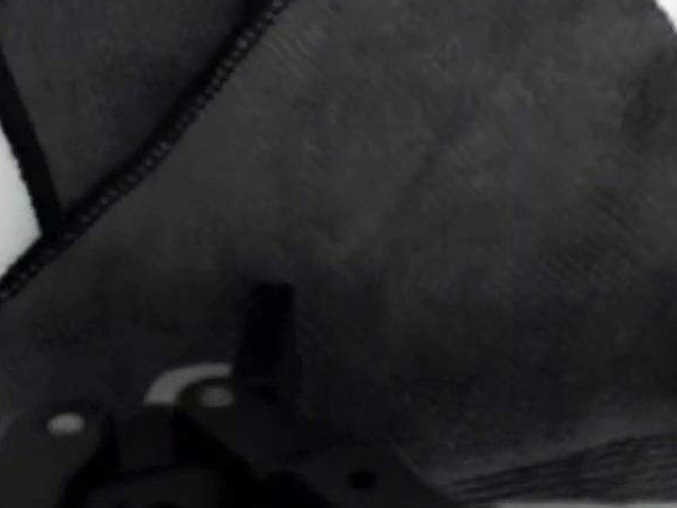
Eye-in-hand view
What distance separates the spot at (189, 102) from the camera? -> 16.3 cm
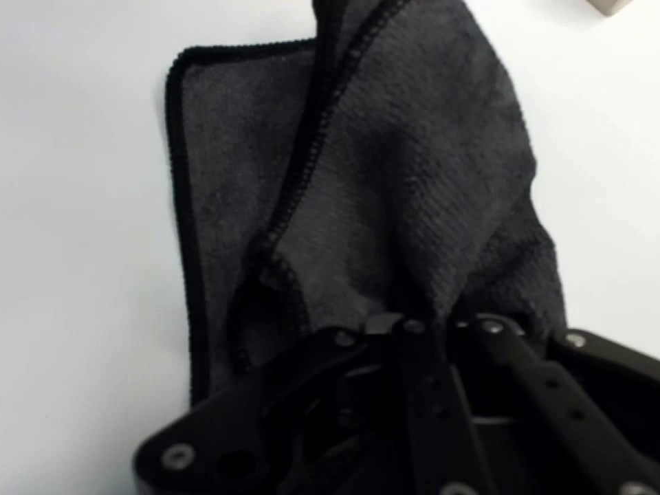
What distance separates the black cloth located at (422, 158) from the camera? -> 13.1 cm
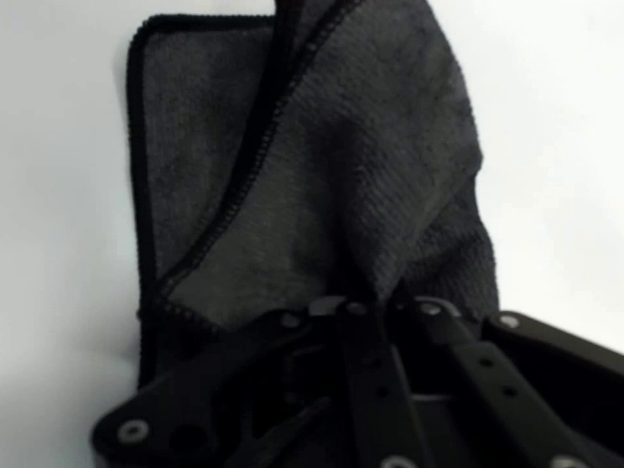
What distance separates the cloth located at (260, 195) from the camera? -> 15.2 cm
